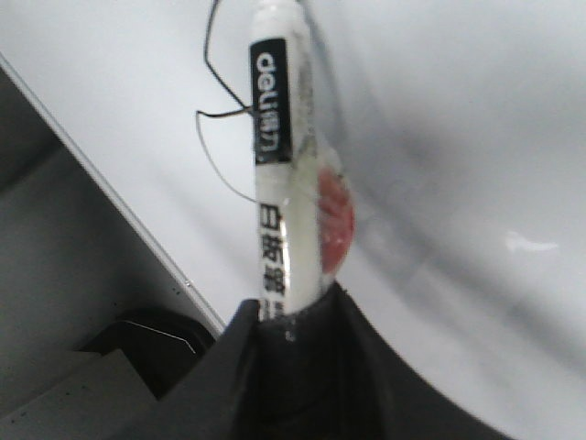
I need the length of the small printed label near 271,109. Use m.
0.028 meters
i need the depth for the small printed label near 271,109
Use m.
0.103 meters
